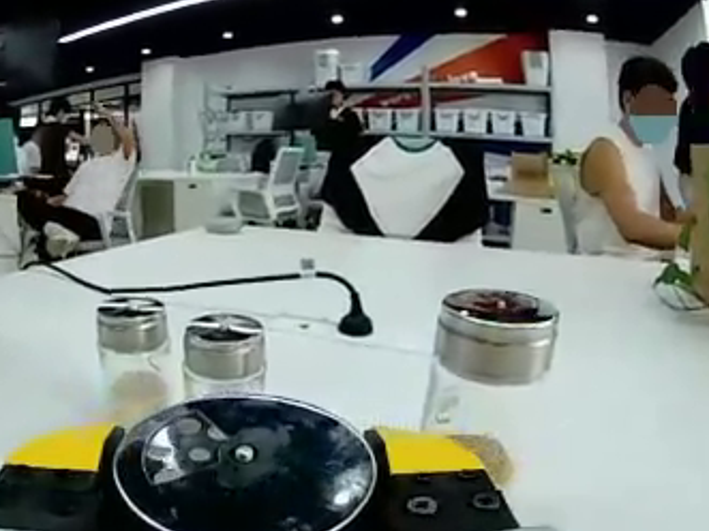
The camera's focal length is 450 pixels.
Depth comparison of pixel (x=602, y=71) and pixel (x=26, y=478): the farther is pixel (x=602, y=71).
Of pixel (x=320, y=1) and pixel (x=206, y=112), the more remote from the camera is pixel (x=206, y=112).
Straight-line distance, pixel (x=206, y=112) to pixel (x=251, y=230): 4.90 meters.
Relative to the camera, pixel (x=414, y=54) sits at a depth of 4.86 meters.
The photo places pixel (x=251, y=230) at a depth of 1.09 meters.
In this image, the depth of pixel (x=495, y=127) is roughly 4.44 meters.
